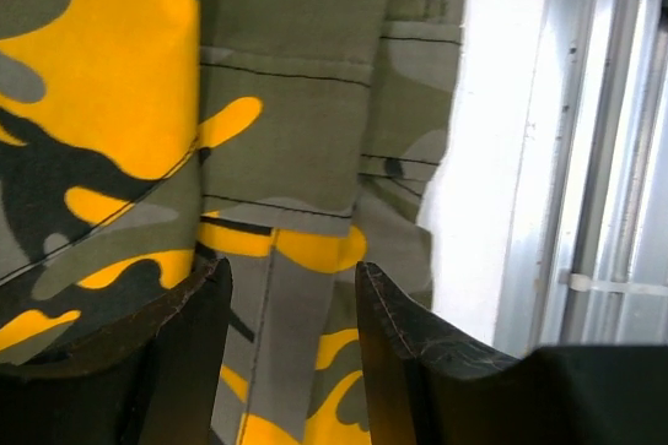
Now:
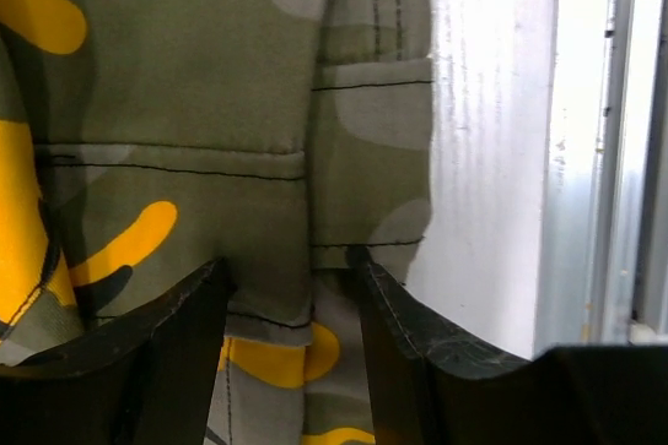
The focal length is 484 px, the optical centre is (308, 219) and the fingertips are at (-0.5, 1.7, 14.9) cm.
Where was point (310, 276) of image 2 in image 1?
[356, 175]
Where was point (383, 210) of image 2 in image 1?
[416, 133]
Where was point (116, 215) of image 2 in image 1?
[207, 103]
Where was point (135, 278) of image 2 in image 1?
[213, 158]
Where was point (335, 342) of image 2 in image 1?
[364, 243]
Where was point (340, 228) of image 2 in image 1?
[383, 143]
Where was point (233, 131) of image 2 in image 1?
[318, 46]
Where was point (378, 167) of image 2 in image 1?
[416, 99]
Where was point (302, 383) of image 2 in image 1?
[335, 270]
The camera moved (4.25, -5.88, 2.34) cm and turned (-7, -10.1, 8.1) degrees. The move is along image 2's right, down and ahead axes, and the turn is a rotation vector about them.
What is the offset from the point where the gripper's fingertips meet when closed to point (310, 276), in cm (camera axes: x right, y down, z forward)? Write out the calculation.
In image 1: (356, 175)
Lens distortion: small
With the camera's turn undone = (356, 175) rotated by (7, 10.1, -8.1) degrees = (435, 99)
Shift in y = 99 - 276 = -177 px
Pixels from centre = 99 - 219 = -120 px
Depth = (focal length * move down - pixels from centre * move ahead) / shift = (484 * (-5.88) - (-120) * 2.34) / (-177) = (-2845.92 - (-280.8)) / (-177) = -2565.12 / (-177) = 14.5 cm
Right of the camera = (x - centre x) * depth / focal length = (310 - 308) * 14.5 / 484 = 0.1 cm
Down from the camera = (y - centre y) * depth / focal length = (276 - 219) * 14.5 / 484 = 1.7 cm
Offset = (right, down, depth) - fingertips = (0.1, 1.7, 14.5) - (-0.5, 1.7, 14.9) = (0.6, 0.0, -0.4) cm
Between the fingers? yes
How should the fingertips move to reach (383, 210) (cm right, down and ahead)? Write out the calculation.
In image 1: (416, 133)
Lens distortion: small
With the camera's turn undone = (416, 133) rotated by (7, 10.1, -8.1) degrees = (496, 41)
Shift in y = 41 - 210 = -169 px
Pixels from centre = 41 - 219 = -178 px
Depth = (focal length * move down - pixels from centre * move ahead) / shift = (484 * (-5.88) - (-178) * 2.34) / (-169) = (-2845.92 - (-416.52)) / (-169) = -2429.4 / (-169) = 14.4 cm
Right of the camera = (x - centre x) * depth / focal length = (383 - 308) * 14.4 / 484 = 2.2 cm
Down from the camera = (y - centre y) * depth / focal length = (210 - 219) * 14.4 / 484 = -0.3 cm
Offset = (right, down, depth) - fingertips = (2.2, -0.3, 14.4) - (-0.5, 1.7, 14.9) = (2.7, -2.0, -0.5) cm
Between the fingers? maybe
